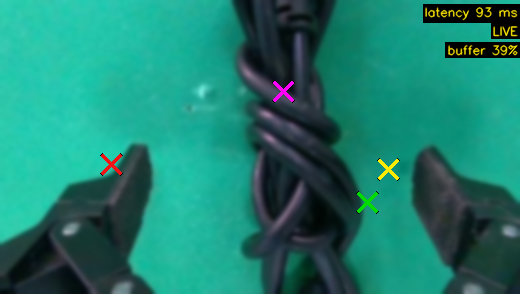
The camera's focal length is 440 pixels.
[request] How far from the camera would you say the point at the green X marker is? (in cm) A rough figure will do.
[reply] 19
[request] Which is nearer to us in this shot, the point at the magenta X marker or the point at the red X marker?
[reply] point at the magenta X marker
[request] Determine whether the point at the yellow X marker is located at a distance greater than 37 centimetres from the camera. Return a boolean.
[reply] false
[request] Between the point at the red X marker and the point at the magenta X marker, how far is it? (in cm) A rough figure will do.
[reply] 9
